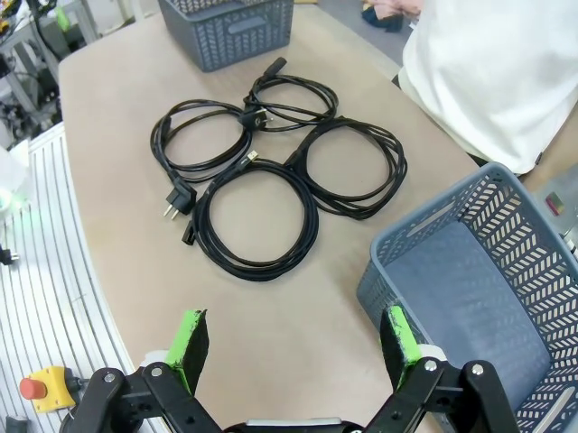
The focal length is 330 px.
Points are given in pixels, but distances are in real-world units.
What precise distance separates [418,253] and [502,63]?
0.322 meters

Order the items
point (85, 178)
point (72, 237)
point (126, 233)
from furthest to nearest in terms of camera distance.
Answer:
point (72, 237), point (85, 178), point (126, 233)

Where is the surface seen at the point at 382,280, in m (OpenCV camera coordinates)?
(0.085, 0.051, 0.285)

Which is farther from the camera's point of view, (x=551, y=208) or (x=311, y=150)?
(x=551, y=208)

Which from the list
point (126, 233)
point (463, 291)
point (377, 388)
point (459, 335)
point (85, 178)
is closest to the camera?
point (377, 388)

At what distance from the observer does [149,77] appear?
1.899ft

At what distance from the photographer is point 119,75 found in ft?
1.929

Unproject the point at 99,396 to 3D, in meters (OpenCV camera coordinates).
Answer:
(-0.054, 0.050, 0.073)

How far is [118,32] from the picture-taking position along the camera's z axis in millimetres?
683

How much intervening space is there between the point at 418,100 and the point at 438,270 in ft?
1.059

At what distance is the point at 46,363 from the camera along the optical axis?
454 millimetres

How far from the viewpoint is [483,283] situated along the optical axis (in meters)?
0.394

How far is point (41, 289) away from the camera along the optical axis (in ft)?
1.699

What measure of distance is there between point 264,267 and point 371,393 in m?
0.202

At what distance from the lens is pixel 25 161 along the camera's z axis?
61.5 cm

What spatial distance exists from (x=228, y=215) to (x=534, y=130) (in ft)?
1.649

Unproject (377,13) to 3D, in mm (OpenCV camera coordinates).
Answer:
(684, -1619, 2086)

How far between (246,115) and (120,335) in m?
0.360

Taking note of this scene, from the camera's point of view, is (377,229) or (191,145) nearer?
(377,229)

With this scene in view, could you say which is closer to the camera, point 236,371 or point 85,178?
point 236,371

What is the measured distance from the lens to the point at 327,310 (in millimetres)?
383

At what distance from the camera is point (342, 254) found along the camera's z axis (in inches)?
16.37

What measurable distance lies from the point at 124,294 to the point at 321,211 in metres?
0.290
